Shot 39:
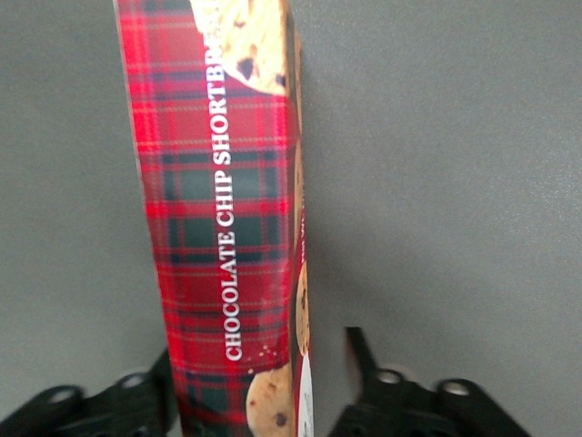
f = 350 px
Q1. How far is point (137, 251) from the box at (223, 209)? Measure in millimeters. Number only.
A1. 114

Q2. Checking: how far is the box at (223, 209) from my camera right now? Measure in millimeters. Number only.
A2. 90

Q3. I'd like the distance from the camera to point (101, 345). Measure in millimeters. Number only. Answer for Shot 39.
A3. 196

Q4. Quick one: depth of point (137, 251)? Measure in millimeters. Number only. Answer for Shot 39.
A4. 183

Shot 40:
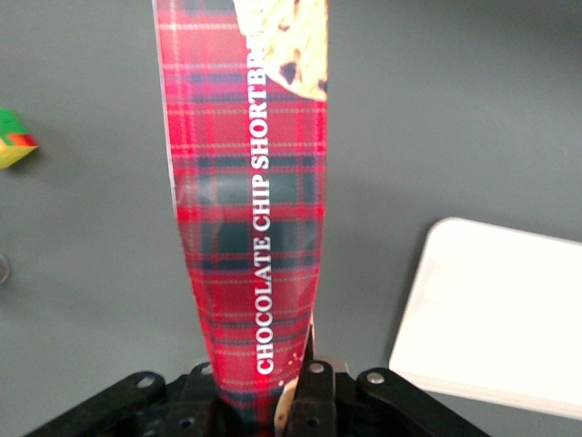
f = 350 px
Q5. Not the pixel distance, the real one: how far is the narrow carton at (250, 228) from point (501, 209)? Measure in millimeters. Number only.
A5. 496

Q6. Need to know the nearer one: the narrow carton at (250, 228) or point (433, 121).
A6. narrow carton at (250, 228)

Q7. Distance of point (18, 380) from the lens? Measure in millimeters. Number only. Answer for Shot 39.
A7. 202

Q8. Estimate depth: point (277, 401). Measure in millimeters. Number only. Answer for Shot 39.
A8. 105

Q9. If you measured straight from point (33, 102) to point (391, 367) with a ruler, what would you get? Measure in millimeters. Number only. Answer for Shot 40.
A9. 624

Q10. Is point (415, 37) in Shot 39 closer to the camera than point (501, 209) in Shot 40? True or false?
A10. True.

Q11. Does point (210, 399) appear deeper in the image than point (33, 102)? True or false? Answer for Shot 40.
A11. False.

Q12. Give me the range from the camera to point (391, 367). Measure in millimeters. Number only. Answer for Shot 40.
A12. 539

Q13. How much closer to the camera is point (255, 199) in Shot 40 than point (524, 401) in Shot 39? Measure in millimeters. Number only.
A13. 114

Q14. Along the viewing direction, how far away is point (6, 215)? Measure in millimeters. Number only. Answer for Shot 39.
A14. 179

